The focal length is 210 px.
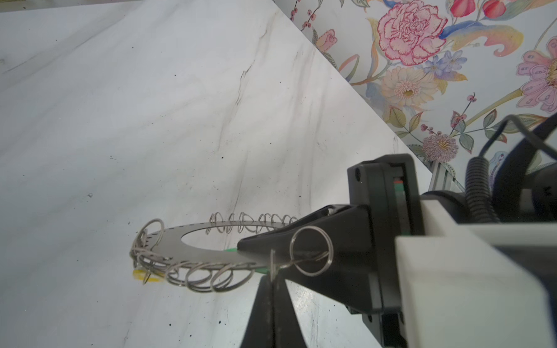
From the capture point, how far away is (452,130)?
590 millimetres

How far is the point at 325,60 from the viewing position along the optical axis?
59.9 cm

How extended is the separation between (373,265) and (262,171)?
262 mm

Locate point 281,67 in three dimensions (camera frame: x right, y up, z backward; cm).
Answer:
(0.7, 23.8, -49.6)

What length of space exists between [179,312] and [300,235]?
7.92 inches

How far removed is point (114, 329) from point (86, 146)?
0.654 feet

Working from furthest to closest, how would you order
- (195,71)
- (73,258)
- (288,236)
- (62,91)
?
(195,71) > (62,91) > (73,258) > (288,236)

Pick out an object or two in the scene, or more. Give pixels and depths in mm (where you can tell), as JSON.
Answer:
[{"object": "marble table", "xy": [106, 117], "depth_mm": 279}, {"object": "yellow key", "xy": [142, 273]}, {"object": "keyring", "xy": [168, 243]}]

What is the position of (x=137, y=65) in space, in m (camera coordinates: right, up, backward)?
(-0.230, 0.166, -0.330)

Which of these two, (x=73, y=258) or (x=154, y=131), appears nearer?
(x=73, y=258)

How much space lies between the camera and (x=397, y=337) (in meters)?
0.120

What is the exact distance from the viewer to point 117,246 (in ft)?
0.756

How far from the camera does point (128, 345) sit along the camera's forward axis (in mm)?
205

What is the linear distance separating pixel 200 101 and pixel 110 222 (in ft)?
0.712

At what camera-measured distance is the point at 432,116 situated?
1.962 ft

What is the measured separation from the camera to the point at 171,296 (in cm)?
23.5

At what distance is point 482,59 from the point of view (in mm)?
487

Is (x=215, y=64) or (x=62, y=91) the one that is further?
(x=215, y=64)
